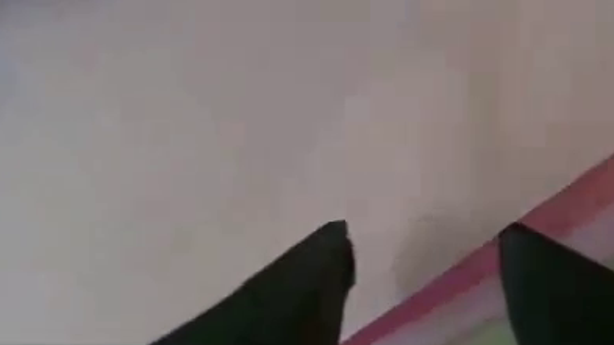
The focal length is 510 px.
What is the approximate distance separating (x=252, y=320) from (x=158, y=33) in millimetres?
153

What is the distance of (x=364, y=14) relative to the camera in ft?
0.540

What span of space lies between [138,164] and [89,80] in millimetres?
47

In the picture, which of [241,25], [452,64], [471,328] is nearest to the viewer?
[471,328]

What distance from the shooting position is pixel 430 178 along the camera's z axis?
13.3 centimetres

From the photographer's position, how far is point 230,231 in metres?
0.148

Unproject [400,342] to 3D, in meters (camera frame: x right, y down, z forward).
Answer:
(0.023, 0.041, 0.120)

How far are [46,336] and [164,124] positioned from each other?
2.75 inches

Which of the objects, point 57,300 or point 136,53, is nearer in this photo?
point 57,300

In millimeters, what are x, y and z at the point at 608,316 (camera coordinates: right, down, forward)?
(39, 19, 61)

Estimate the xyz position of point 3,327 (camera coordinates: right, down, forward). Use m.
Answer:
(-0.084, 0.043, 0.154)

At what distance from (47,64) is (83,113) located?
0.111ft

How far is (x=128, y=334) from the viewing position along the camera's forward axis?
0.140 metres

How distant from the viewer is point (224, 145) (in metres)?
0.162

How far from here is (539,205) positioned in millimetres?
120

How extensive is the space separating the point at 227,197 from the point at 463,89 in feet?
0.248

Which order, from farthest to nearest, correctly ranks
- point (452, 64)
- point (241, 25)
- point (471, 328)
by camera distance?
1. point (241, 25)
2. point (452, 64)
3. point (471, 328)

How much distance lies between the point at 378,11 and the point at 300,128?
0.156 ft

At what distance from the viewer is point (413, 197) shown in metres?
0.133

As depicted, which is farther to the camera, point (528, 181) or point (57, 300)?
point (57, 300)

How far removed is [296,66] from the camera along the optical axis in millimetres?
165

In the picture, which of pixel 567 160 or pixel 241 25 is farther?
pixel 241 25

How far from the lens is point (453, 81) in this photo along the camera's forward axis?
0.468 ft
